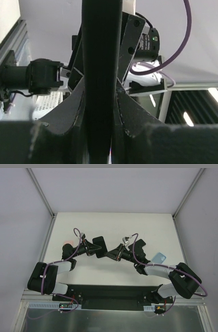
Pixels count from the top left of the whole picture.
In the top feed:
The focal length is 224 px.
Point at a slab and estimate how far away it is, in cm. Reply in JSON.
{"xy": [102, 16], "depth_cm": 6.9}
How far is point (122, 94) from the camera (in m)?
0.107
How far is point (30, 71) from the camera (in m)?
0.557
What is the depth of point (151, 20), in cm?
84.5
